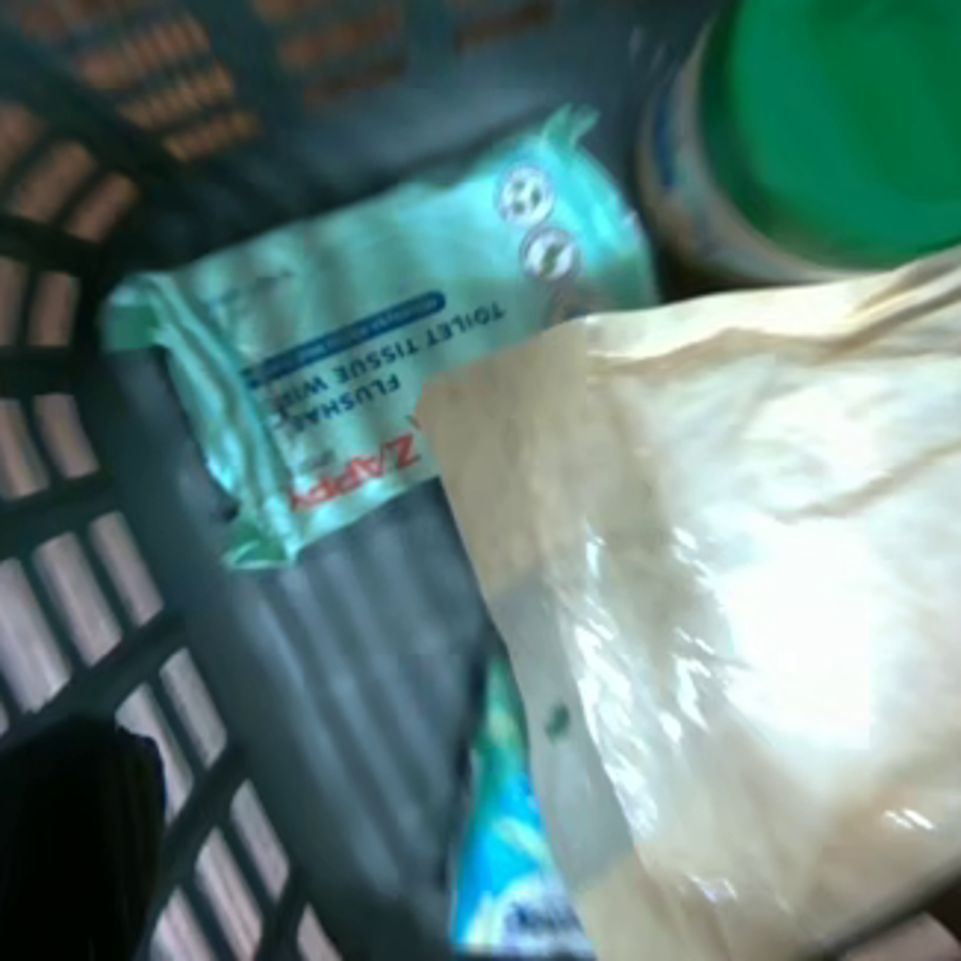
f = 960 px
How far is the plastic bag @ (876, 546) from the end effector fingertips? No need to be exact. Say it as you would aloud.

One hundred thirty-six millimetres.

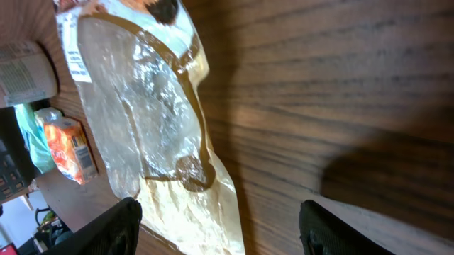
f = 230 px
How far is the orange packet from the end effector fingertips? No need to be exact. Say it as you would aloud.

Two hundred forty millimetres.

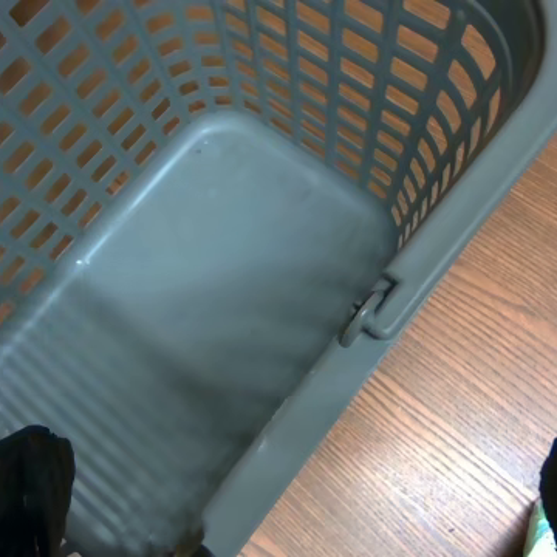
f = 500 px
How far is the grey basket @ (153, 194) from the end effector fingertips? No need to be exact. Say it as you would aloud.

Four hundred millimetres.

